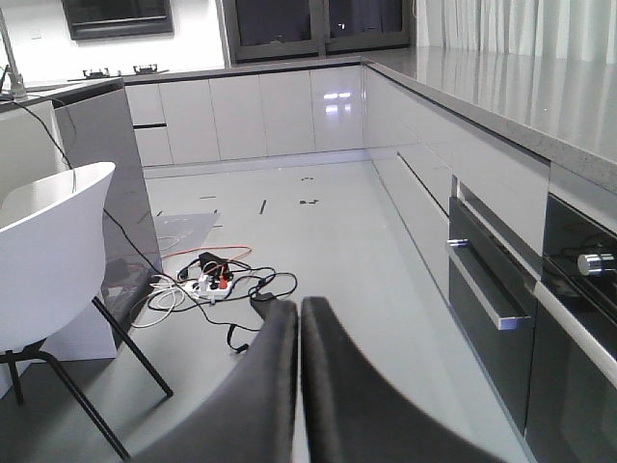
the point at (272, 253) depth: 2393 millimeters
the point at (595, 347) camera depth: 695 millimeters
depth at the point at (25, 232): 838 millimeters
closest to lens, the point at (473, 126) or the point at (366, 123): the point at (473, 126)
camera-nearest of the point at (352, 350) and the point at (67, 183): the point at (352, 350)
